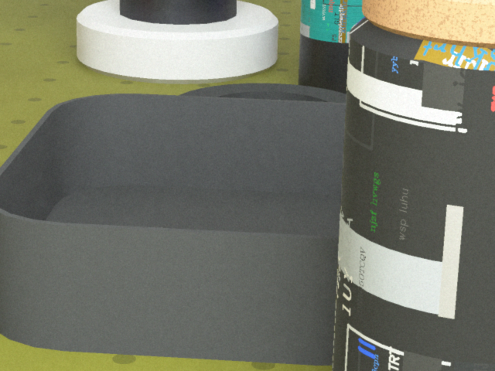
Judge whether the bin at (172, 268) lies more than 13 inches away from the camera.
yes
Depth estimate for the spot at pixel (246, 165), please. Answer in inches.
Its depth is about 26.3 inches.
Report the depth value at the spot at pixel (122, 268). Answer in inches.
Maybe 19.1 inches.
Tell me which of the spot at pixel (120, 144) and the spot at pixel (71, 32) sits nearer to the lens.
The spot at pixel (120, 144), I think.
